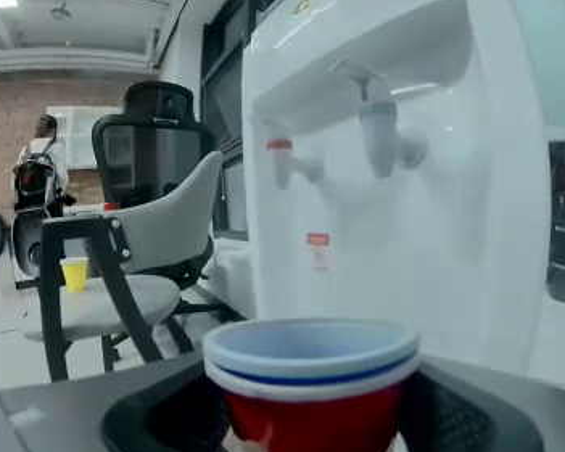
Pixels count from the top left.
Is the camera closer to point (240, 275) than to point (115, 82)? Reply YES or NO. YES
Is the camera closer to point (325, 31) than to point (166, 45)? Reply YES or NO. YES
Is the camera closer to point (277, 65) than to point (268, 155)? Reply YES or NO. YES
camera to point (171, 171) distance pls
[m] Roughly is fine. 0.95
